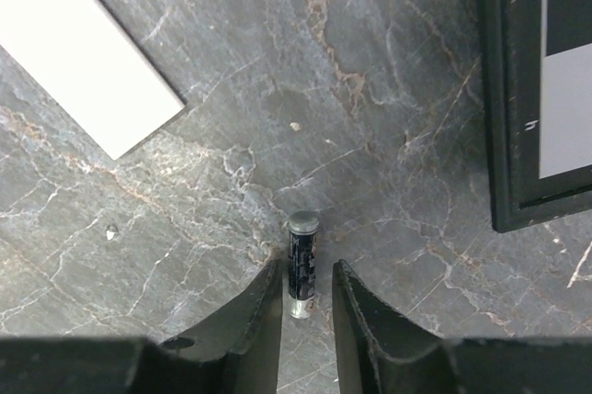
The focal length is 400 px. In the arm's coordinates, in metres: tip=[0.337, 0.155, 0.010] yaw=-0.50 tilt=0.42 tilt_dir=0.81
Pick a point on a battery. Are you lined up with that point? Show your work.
Battery: at (303, 222)
Where the gripper would land: (307, 266)
Gap right in the image ≈ -0.002 m
Gap up in the image ≈ 0.018 m
Image right, in the arm's axes = (cos(yaw), sin(yaw)) = (cos(-0.50), sin(-0.50)) = (0.878, -0.479)
Image up, in the arm's axes = (-sin(yaw), cos(yaw)) = (0.479, 0.878)
Move = gap right × image right + gap up × image up = -0.002 × (0.878, -0.479) + 0.018 × (0.479, 0.878) = (0.007, 0.017) m
Goal = tip + move = (0.337, 0.155) + (0.007, 0.017) = (0.344, 0.172) m
Distance to move = √(0.007² + 0.017²) = 0.018 m
Lined up (within 0.02 m)? 0.018 < 0.02, so yes
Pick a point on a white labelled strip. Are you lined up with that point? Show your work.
White labelled strip: at (62, 37)
Where the gripper would land: (307, 266)
Gap right in the image ≈ -0.066 m
Gap up in the image ≈ 0.080 m
Image right, in the arm's axes = (cos(yaw), sin(yaw)) = (cos(-0.50), sin(-0.50)) = (0.878, -0.479)
Image up, in the arm's axes = (-sin(yaw), cos(yaw)) = (0.479, 0.878)
Move = gap right × image right + gap up × image up = -0.066 × (0.878, -0.479) + 0.080 × (0.479, 0.878) = (-0.020, 0.102) m
Goal = tip + move = (0.337, 0.155) + (-0.020, 0.102) = (0.317, 0.257) m
Distance to move = √((-0.020)² + 0.102²) = 0.104 m
Lined up (within 0.02 m)? 0.104 ≥ 0.02, so no
